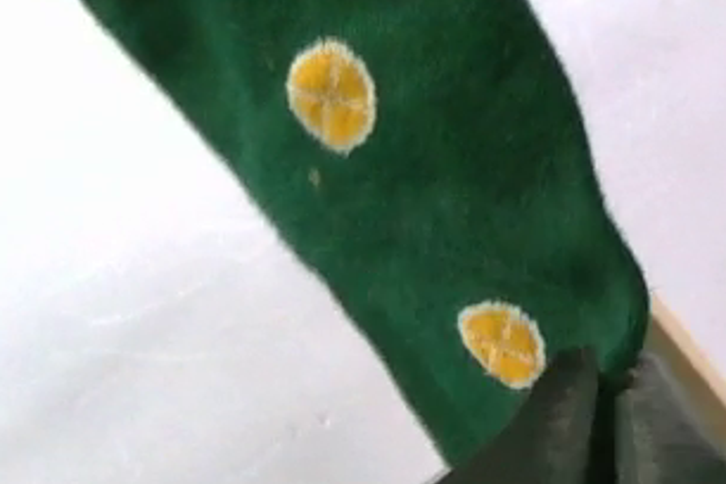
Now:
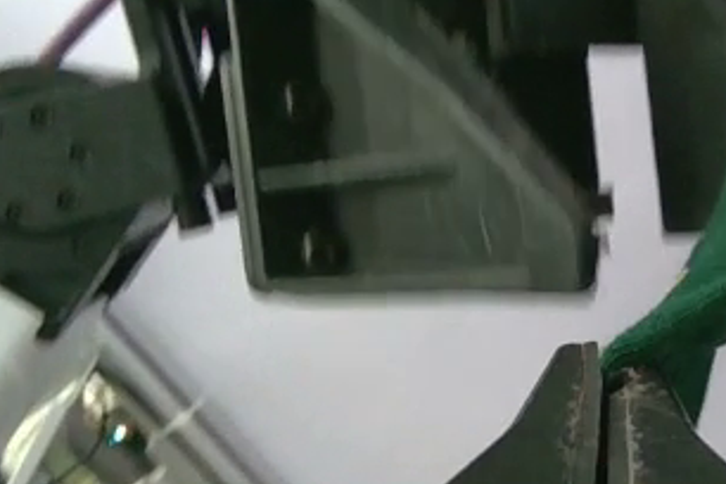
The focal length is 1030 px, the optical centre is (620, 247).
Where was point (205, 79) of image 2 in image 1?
out of view
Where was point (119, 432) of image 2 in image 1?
out of view
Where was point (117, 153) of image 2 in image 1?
out of view
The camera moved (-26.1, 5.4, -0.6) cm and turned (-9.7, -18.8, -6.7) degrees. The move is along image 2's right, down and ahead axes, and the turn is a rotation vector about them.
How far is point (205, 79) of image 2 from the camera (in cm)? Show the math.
Same point in image 1: out of view, so can't triangulate
Estimated depth: about 30.2 cm
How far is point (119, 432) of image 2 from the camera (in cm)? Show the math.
Same point in image 1: out of view, so can't triangulate
Estimated depth: about 67.5 cm
